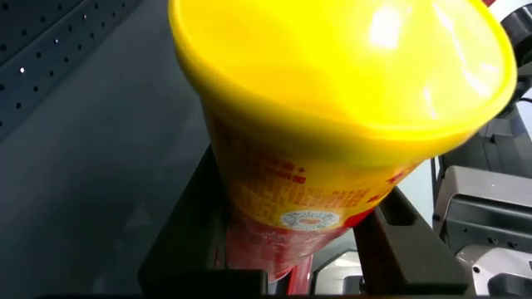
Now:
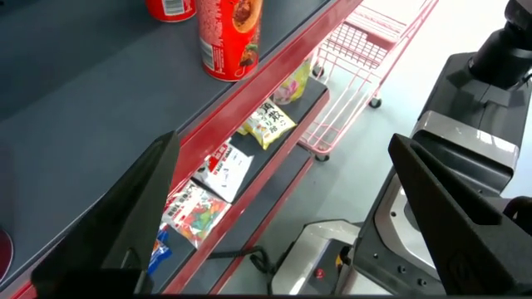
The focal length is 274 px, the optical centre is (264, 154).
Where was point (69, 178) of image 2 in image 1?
out of view
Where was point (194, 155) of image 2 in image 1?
out of view
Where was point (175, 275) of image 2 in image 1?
out of view
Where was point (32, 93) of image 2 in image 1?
out of view
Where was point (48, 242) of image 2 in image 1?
out of view
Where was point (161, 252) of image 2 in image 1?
out of view
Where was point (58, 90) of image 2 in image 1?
out of view
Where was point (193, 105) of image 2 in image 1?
out of view
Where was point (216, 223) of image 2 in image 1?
out of view
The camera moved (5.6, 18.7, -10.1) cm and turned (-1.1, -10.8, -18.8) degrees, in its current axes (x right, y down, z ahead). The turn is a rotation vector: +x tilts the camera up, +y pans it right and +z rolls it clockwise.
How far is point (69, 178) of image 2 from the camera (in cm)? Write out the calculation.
In image 1: out of view, so can't triangulate
Depth by eye ≈ 24.3 cm
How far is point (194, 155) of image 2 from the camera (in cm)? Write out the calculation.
In image 1: out of view, so can't triangulate
Depth by eye ≈ 29.0 cm
